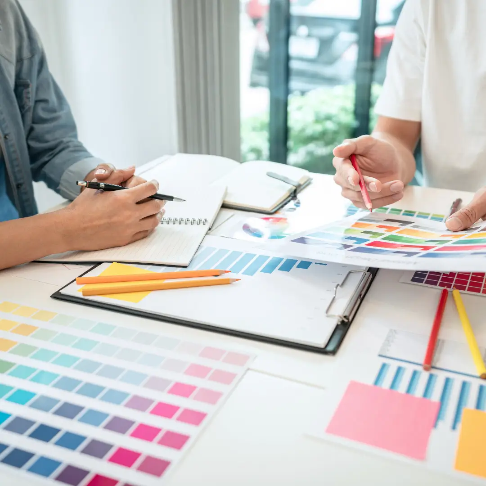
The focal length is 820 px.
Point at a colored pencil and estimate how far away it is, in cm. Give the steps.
Position in the image: (151, 286)
Edges: (83, 291), (238, 279)
Span in the image = √((238 - 83)² + (291 - 279)²) = 155 px
True span ≈ 16.2 cm
Depth = focal length × true span / span in the image = 820 × 16.2 / 155 = 85.7 cm
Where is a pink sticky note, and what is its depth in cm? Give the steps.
Position in the image: (384, 419)
Edges: (336, 409), (431, 429)
Span in the image = √((431 - 336)² + (429 - 409)²) = 97 px
True span ≈ 8.0 cm
Depth = focal length × true span / span in the image = 820 × 8.0 / 97 = 67.6 cm
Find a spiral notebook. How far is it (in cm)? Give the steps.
Position in the image: (168, 234)
Edges: (39, 260), (222, 204)
Span in the image = √((222 - 39)² + (260 - 204)²) = 191 px
True span ≈ 22.8 cm
Depth = focal length × true span / span in the image = 820 × 22.8 / 191 = 97.9 cm
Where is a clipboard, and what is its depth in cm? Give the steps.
Position in the image: (330, 312)
Edges: (53, 298), (354, 315)
Span in the image = √((354 - 53)² + (315 - 298)²) = 301 px
True span ≈ 29.5 cm
Depth = focal length × true span / span in the image = 820 × 29.5 / 301 = 80.4 cm
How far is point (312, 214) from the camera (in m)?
1.074
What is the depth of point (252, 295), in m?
0.832
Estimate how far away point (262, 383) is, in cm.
71.3
